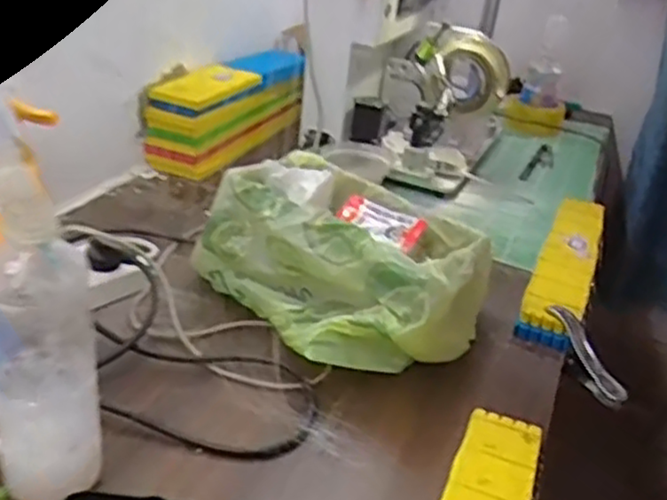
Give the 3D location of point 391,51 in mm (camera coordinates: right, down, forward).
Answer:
(89, -304, 1085)

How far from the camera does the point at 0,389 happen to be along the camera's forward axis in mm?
437

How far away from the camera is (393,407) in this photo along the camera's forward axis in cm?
59.3

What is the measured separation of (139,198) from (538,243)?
0.51 meters

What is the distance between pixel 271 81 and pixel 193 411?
2.136 feet

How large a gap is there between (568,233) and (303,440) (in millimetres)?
480

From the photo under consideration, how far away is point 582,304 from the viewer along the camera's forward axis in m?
0.74

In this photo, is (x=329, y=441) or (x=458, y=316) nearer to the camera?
(x=329, y=441)

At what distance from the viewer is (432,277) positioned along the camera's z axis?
58.5cm

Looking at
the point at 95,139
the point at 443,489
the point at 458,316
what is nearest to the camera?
the point at 443,489

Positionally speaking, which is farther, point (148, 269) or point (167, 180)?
point (167, 180)

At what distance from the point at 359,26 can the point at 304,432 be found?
573 mm

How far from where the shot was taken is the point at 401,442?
0.56 m

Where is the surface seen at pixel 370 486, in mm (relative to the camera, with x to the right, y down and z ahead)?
(26, 170, 509)

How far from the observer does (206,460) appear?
20.63 inches

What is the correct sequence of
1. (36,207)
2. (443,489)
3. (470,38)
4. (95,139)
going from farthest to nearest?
(470,38) > (95,139) > (443,489) > (36,207)

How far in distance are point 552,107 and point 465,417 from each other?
2.733 ft

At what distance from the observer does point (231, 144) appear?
1.01 metres

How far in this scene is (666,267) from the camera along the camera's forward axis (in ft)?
4.65

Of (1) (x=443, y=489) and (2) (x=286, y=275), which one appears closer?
(1) (x=443, y=489)

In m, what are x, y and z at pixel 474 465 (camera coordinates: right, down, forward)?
(0.106, 0.162, 0.529)

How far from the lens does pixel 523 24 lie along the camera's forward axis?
1231 mm

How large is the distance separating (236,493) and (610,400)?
36.5 centimetres
